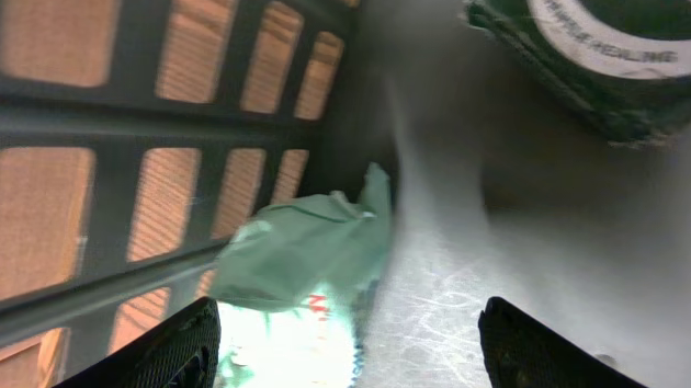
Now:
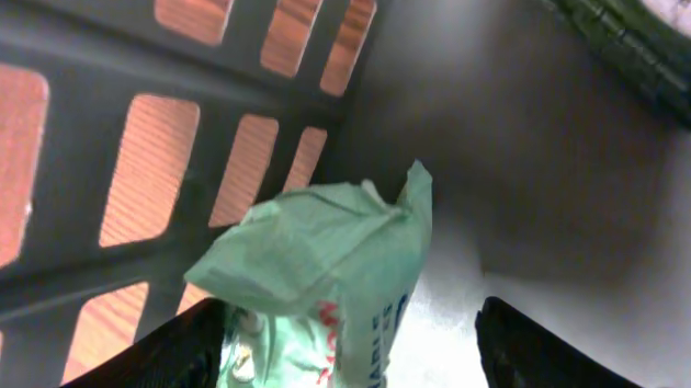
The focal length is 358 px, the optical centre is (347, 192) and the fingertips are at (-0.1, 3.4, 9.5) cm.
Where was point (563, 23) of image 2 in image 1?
[498, 46]
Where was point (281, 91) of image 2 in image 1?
[263, 125]
